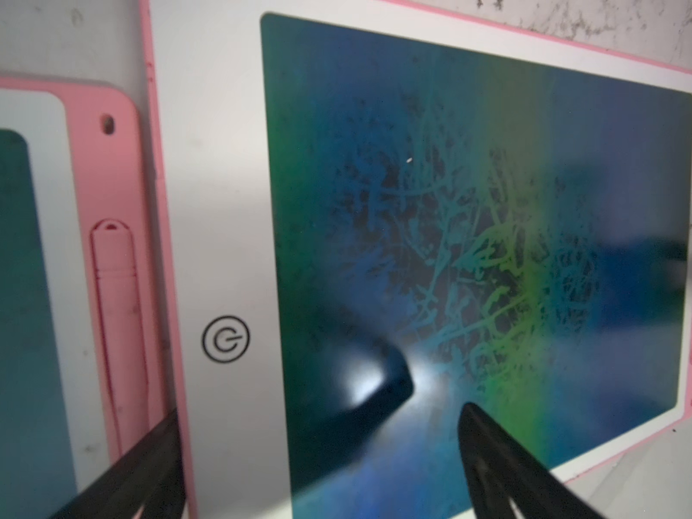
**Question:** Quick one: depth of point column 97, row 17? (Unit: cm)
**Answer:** roughly 7.2 centimeters

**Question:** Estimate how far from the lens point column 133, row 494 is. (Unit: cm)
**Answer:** roughly 6.6 centimeters

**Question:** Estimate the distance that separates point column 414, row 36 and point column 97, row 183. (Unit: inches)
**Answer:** roughly 4.1 inches

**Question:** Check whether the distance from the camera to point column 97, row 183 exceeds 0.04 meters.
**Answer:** yes

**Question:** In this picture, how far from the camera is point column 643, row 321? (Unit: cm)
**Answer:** roughly 17.7 centimeters

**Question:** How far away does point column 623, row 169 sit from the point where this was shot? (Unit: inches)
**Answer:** roughly 6.0 inches

